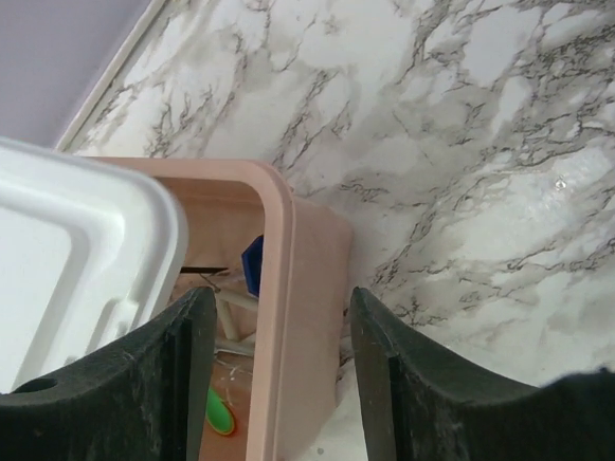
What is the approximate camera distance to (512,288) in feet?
1.021

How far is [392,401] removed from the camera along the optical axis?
0.081 meters

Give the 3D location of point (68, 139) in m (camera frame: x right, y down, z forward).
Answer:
(-0.293, -0.112, 0.555)

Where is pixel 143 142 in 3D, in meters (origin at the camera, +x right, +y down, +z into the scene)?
(-0.175, -0.094, 0.487)

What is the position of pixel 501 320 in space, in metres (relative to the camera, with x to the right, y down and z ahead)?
(0.132, 0.062, 0.314)

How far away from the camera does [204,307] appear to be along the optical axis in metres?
0.128

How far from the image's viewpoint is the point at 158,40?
48.2 centimetres

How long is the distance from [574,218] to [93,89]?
19.86 inches

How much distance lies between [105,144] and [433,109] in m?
0.368

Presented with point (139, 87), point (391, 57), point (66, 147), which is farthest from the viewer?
point (66, 147)

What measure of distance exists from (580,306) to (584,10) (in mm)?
189

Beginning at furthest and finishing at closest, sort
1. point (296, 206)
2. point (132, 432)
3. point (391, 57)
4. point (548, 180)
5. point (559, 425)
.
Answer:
1. point (391, 57)
2. point (548, 180)
3. point (296, 206)
4. point (132, 432)
5. point (559, 425)

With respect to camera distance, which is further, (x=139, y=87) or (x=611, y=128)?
(x=139, y=87)

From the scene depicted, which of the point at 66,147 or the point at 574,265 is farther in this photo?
the point at 66,147

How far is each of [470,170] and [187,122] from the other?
276mm

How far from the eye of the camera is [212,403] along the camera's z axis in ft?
1.210

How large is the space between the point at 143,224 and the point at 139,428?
0.113 meters

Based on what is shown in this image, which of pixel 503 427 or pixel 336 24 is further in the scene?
pixel 336 24

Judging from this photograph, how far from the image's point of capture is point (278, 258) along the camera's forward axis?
9.19 inches

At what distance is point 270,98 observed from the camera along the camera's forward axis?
0.410 metres

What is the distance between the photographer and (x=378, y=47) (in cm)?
36.2

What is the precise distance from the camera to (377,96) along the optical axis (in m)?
0.362

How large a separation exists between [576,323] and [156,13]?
482 mm
